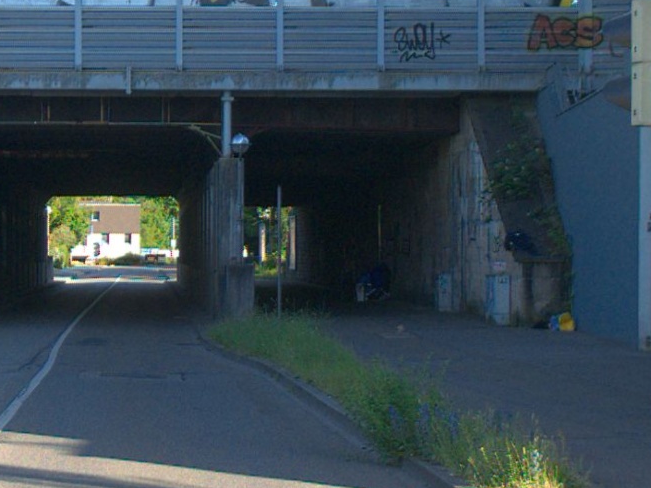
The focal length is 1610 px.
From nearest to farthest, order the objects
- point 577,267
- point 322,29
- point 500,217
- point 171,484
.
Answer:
point 171,484 → point 577,267 → point 500,217 → point 322,29

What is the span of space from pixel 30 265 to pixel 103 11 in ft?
117

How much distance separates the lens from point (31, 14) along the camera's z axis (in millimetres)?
39648

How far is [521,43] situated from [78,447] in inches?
1134

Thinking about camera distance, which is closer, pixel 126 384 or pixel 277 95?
pixel 126 384

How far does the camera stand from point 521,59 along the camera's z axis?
1612 inches

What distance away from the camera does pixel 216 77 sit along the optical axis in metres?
39.9

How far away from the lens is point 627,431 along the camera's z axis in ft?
50.3

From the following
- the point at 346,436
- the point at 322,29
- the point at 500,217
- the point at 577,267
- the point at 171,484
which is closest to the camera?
the point at 171,484

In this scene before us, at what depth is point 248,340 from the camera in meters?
28.3

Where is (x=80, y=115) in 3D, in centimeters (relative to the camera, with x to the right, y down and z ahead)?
(-635, -318, 4157)

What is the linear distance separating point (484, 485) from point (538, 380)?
32.8ft

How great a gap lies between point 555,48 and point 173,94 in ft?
31.5

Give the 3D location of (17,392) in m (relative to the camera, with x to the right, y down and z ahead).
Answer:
(-3.71, 1.70, 19.20)

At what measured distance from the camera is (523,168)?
37.7 metres

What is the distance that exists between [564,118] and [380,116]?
6885 millimetres

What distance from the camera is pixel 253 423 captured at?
1665 cm

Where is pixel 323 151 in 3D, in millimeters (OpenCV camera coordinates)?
(-88, -2785, 51298)

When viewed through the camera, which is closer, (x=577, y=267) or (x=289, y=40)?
(x=577, y=267)

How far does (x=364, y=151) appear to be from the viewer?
51.4m

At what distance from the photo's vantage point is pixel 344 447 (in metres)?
14.3

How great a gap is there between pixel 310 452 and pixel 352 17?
1073 inches

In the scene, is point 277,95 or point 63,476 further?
point 277,95
